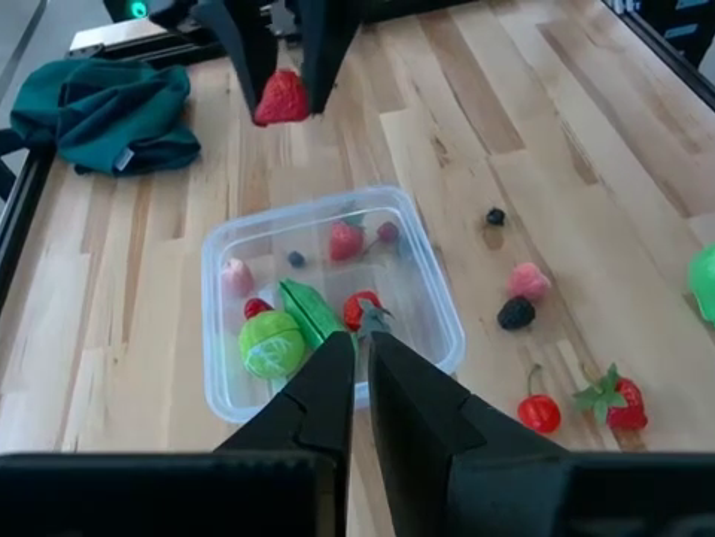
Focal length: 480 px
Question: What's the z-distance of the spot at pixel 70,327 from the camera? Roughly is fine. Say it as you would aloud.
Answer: Forty-four centimetres

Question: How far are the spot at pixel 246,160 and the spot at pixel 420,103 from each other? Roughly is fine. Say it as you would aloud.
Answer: Twenty-two centimetres

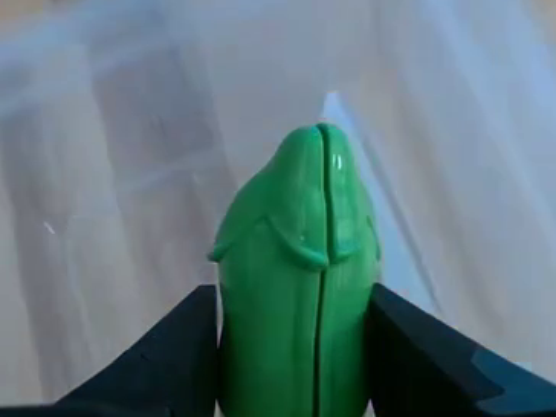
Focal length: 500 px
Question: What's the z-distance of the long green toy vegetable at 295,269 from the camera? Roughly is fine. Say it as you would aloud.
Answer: Nine centimetres

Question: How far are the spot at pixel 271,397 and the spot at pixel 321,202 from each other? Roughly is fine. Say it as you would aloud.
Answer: Three centimetres

